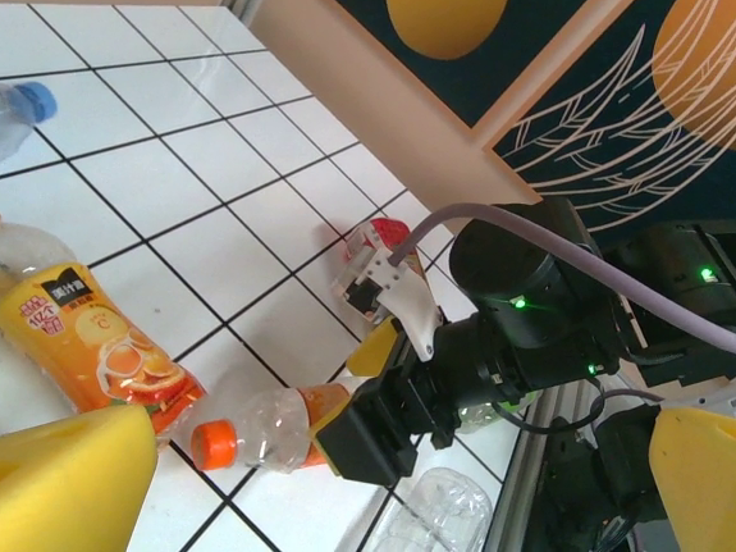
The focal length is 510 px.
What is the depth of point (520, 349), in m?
0.297
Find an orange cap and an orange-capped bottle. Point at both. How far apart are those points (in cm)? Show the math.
Orange cap: pixel (214, 437), depth ≈ 32.2 cm
Orange-capped bottle: pixel (49, 308), depth ≈ 29.8 cm
Gap across the image ≈ 12.4 cm
Depth gap = 32.2 − 29.8 = 2.4 cm
Distance = √(gap across the image² + depth gap²) = √(12.4² + 2.4²) = 12.6 cm
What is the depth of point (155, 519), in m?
0.315
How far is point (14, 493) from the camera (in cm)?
6.3
